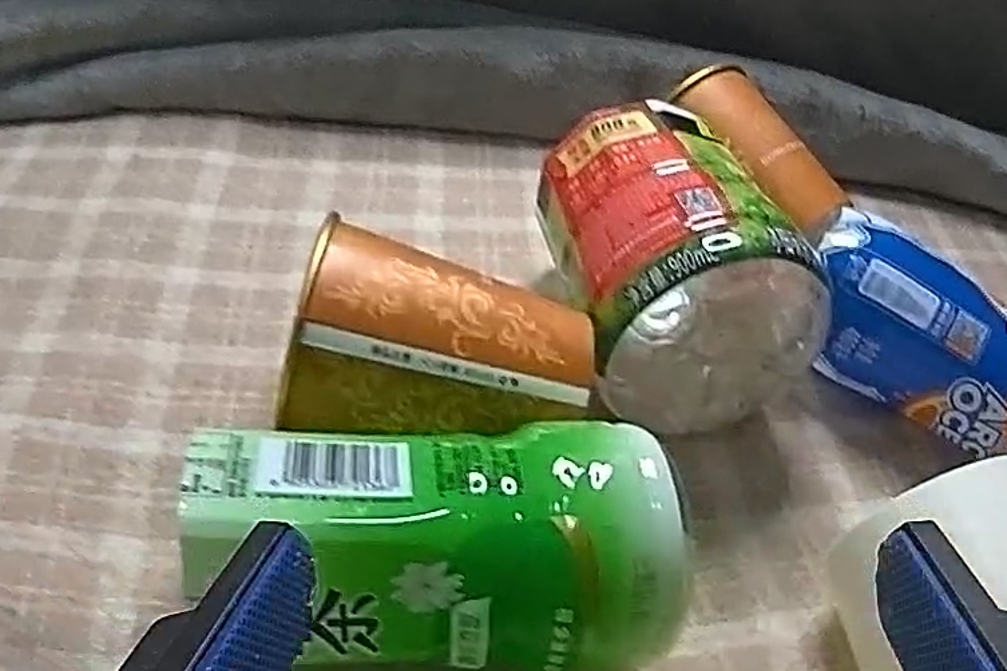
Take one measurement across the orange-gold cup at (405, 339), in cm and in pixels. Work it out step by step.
True size ≈ 8.6 cm
Edges: (296, 318), (592, 375)
Size in the image = sqrt((592 - 296)^2 + (375 - 318)^2) = 301 px
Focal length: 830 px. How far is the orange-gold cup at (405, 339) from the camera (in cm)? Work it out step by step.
Distance from the camera = focal length * true size / size in the image = 830 * 8.6 / 301 = 23.7 cm
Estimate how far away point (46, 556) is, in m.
0.190
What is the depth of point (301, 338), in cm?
20.8
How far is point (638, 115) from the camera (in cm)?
30.3
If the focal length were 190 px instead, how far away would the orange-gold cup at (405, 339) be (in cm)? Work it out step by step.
Distance from the camera = focal length * true size / size in the image = 190 * 8.6 / 301 = 5.4 cm
